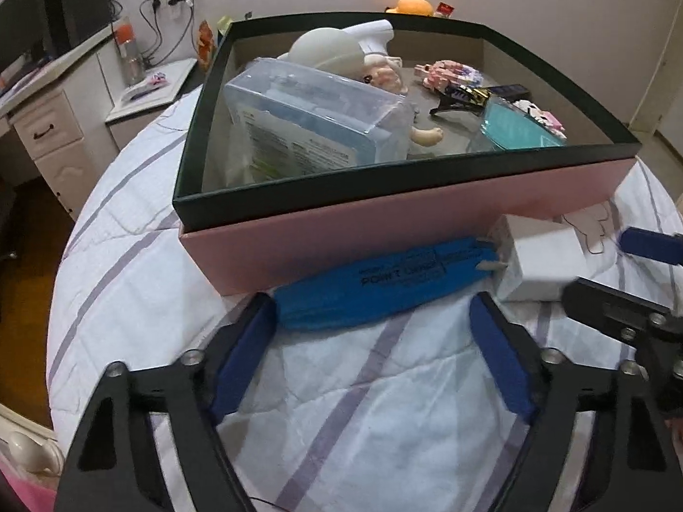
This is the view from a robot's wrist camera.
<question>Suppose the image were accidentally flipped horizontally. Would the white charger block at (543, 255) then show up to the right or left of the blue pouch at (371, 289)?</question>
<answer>Left.</answer>
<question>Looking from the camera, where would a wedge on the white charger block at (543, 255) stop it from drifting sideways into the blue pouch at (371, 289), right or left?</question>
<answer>Left.</answer>
